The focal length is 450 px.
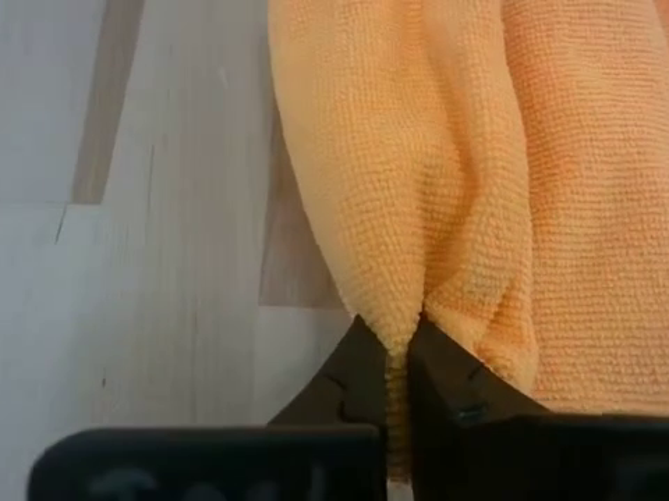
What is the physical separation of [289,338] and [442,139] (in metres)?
0.062

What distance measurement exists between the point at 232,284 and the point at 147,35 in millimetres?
80

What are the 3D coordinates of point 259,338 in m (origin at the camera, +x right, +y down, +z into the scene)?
(-0.018, 0.021, 0.109)

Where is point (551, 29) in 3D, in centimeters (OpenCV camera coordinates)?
(6.3, -6.5, 13.1)

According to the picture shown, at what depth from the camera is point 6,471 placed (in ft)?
0.316

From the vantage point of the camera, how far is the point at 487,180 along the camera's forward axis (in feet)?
0.348

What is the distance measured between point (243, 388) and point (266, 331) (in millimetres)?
14

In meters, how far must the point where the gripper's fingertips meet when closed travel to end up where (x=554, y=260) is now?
0.048

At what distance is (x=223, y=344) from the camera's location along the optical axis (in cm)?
10.8

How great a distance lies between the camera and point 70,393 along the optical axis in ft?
0.335

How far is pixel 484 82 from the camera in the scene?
0.373ft

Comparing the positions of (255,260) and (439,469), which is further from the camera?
(255,260)

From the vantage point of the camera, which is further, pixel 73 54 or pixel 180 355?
pixel 73 54

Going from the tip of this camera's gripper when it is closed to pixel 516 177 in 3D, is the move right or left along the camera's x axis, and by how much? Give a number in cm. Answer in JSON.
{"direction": "right", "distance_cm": 3.2}

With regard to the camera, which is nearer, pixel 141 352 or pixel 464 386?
pixel 464 386

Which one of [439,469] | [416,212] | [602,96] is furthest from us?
[602,96]

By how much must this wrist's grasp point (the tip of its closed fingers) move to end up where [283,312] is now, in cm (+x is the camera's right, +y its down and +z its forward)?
(-2.4, -0.4, 0.3)

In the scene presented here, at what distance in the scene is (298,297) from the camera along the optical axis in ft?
0.373

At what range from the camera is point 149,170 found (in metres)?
0.120

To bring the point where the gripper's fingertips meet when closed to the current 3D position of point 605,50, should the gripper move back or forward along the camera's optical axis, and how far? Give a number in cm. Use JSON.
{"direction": "forward", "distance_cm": 2.3}

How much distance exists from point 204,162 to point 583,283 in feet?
0.339

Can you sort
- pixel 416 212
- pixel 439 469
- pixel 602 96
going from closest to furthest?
pixel 439 469 < pixel 416 212 < pixel 602 96

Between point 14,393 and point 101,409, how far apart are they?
0.020 m

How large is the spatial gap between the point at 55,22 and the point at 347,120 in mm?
93

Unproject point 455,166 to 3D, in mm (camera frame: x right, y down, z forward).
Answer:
(29, -21, 110)

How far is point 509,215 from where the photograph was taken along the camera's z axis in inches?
4.09

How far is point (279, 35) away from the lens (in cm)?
12.4
